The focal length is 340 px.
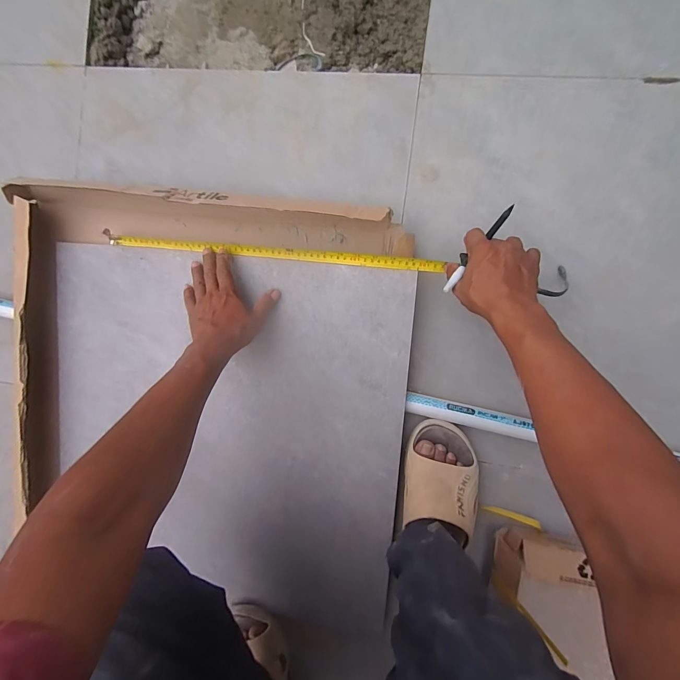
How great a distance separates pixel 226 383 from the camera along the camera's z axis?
537 millimetres

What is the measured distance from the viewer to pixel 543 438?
0.985 feet

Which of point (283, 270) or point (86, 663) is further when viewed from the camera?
point (283, 270)

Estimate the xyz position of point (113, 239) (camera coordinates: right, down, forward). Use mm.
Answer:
(-362, -161, 535)

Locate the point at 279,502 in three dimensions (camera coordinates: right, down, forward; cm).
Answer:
(-9.8, 26.4, 54.6)

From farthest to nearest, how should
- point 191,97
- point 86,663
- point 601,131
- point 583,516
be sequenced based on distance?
point 191,97, point 601,131, point 583,516, point 86,663

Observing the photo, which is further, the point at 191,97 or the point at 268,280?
the point at 191,97

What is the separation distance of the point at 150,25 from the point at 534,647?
1.021 m

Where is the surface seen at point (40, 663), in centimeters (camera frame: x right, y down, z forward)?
(-16.2, 17.5, 18.1)

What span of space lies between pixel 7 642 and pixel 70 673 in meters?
0.038

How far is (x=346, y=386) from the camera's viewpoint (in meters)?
0.510

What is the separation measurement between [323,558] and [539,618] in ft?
1.077

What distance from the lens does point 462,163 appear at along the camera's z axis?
51.7cm

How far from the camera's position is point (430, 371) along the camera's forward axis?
1.776 ft

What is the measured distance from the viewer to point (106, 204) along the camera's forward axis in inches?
22.04

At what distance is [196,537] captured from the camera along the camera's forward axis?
562 mm

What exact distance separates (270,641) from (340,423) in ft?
1.218

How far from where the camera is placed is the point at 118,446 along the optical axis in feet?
0.958

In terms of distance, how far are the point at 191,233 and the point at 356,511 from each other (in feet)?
1.716

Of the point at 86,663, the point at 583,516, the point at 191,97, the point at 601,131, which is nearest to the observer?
the point at 86,663

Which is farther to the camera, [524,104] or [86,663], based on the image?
[524,104]

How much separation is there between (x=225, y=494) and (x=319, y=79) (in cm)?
69.8

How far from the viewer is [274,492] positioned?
548 millimetres
